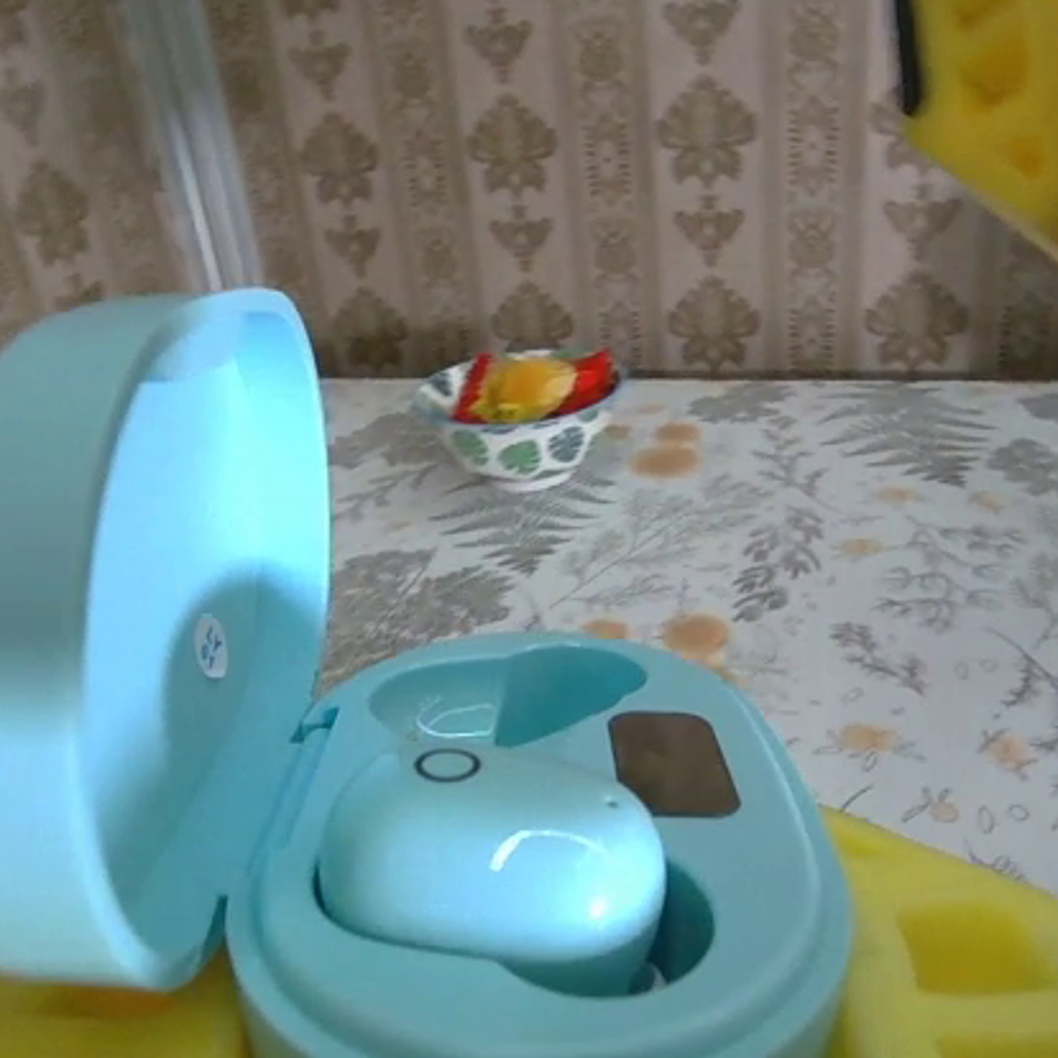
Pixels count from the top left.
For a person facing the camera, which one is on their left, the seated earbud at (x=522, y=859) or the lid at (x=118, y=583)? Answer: the seated earbud
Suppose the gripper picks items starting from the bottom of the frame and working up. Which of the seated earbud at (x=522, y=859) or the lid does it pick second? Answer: the lid
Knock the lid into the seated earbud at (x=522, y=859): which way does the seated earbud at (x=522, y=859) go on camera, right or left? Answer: right
